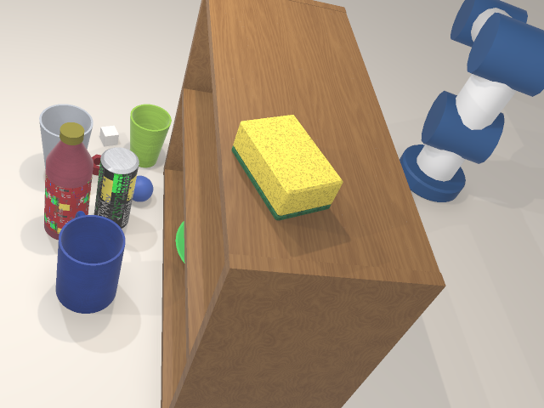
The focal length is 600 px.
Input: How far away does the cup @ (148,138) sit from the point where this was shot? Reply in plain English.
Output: I'd estimate 0.976 meters.
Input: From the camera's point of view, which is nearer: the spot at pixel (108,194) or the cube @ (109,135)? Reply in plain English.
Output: That would be the spot at pixel (108,194).
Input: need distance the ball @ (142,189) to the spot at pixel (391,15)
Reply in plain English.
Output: Looks like 1.077 meters.
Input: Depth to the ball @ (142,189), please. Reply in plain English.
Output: It's about 0.949 meters away.
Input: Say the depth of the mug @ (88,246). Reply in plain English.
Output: Looks like 0.836 meters.
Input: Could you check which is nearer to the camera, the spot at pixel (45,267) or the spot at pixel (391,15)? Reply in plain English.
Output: Going with the spot at pixel (45,267).
